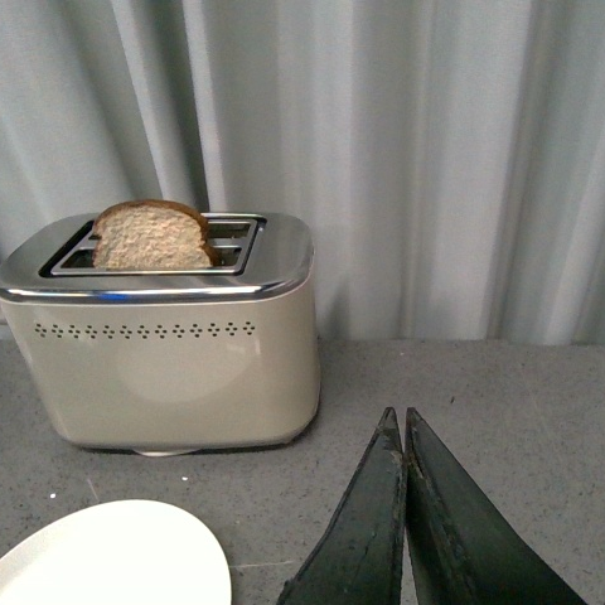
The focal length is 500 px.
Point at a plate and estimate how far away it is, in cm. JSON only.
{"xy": [125, 551], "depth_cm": 38.6}
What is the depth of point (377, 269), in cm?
60.7
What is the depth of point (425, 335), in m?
0.668
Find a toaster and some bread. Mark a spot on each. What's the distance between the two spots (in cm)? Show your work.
Toaster: at (150, 362), depth: about 39.8 cm
Bread: at (145, 233), depth: about 40.5 cm
Gap across the image: about 10.4 cm
Depth gap = 40.5 - 39.8 = 0.7 cm
Total distance = sqrt(gap across the image^2 + depth gap^2) = sqrt(10.4^2 + 0.7^2) = 10.4 cm
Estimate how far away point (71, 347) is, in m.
0.392
